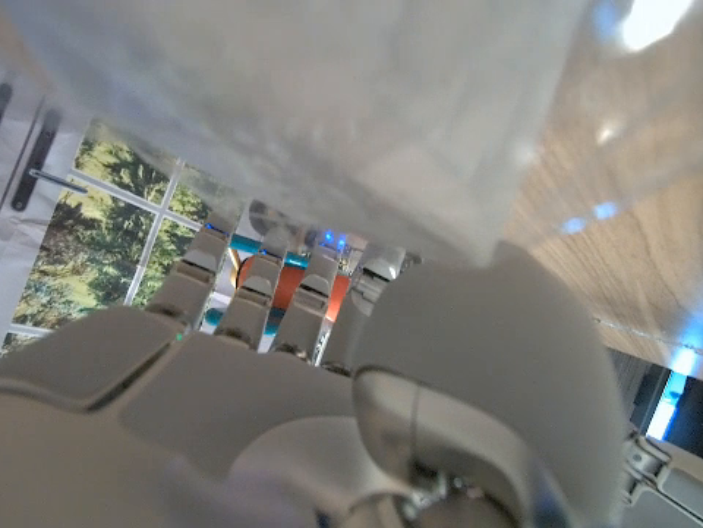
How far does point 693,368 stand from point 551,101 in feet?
1.529

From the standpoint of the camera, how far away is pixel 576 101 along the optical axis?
88 millimetres

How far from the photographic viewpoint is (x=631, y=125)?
0.287 ft

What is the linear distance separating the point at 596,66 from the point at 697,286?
15.4 centimetres

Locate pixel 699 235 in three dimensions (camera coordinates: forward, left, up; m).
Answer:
(0.124, -0.124, 0.009)

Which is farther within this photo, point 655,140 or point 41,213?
point 41,213

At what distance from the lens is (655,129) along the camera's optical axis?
0.282 ft

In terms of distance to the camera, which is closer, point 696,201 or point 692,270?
point 696,201

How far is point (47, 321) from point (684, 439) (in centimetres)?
181.4

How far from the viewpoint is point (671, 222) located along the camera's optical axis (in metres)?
0.123

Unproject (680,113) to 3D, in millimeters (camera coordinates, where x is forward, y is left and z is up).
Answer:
(79, -74, 31)

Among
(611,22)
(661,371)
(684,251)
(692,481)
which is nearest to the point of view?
(611,22)

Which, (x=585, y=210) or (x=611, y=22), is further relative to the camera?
(x=585, y=210)

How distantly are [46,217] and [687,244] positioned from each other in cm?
58.7

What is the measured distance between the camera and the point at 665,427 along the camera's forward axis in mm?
1271

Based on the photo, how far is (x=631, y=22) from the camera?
65mm

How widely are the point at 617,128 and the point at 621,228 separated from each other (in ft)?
0.227

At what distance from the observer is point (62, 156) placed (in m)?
0.401

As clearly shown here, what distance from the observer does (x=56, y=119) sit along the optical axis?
39.1cm

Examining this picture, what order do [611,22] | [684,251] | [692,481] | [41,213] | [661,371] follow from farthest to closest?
[661,371], [41,213], [692,481], [684,251], [611,22]

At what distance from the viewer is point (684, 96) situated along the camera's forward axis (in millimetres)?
75

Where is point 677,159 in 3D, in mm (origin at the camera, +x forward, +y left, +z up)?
(93, -87, 26)

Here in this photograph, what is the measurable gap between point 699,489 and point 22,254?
0.672m
